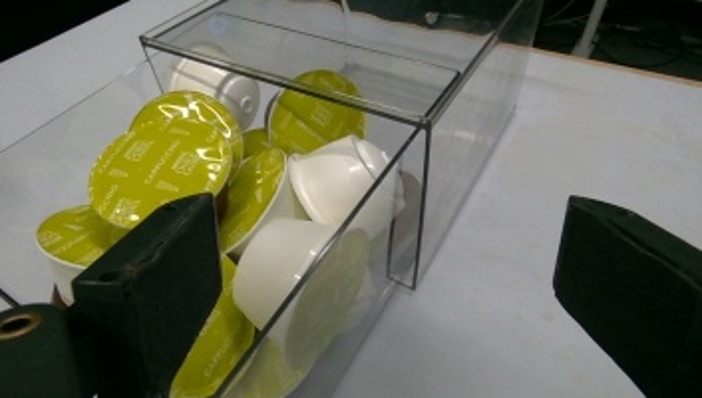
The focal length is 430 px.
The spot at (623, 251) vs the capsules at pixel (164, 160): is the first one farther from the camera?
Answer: No
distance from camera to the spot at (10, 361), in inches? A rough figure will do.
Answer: Looks like 2in.
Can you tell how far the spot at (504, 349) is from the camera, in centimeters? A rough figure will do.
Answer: Around 21cm.
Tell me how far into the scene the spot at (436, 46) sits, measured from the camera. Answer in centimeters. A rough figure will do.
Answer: The camera is 35cm from the spot at (436, 46).
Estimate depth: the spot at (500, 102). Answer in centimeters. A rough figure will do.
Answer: I'd estimate 27cm.
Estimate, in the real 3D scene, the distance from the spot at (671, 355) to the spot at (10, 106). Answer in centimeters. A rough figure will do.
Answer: I'd say 49cm.
